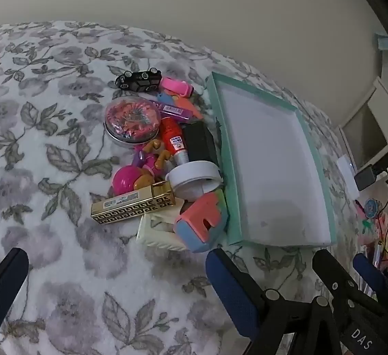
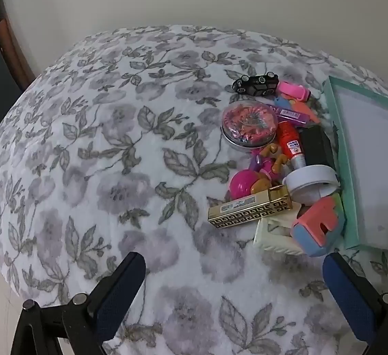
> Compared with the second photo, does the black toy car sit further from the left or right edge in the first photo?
Right
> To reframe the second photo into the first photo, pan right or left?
Right
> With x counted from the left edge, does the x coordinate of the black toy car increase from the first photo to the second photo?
Yes
